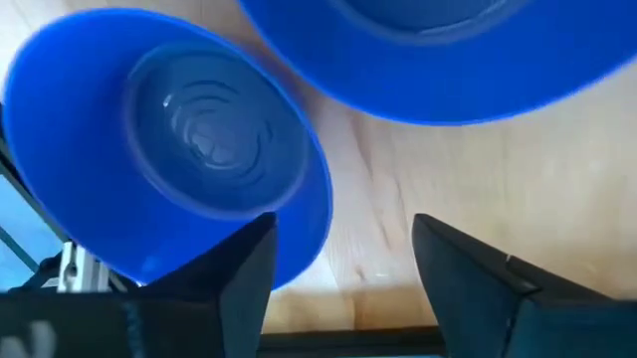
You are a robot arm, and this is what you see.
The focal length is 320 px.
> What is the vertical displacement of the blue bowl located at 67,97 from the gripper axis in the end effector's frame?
Up by 4.1 centimeters.
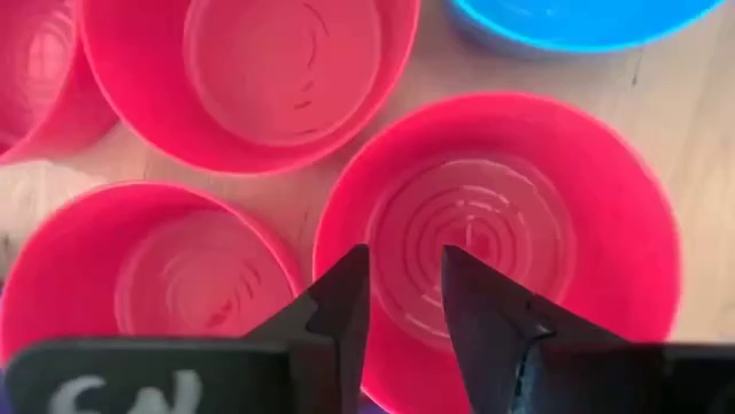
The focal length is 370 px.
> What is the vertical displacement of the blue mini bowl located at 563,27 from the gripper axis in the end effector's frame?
Up by 7.2 centimeters.
